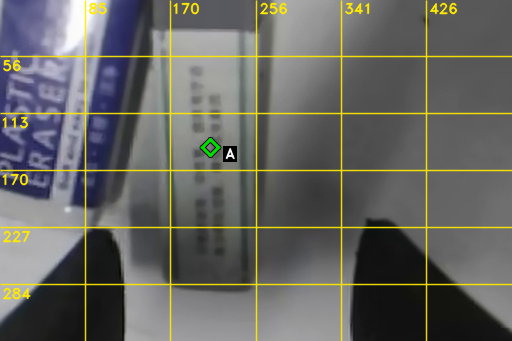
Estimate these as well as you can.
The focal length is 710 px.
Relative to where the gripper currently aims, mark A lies 4 mm left and 29 mm up.
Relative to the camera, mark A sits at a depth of 103 mm.
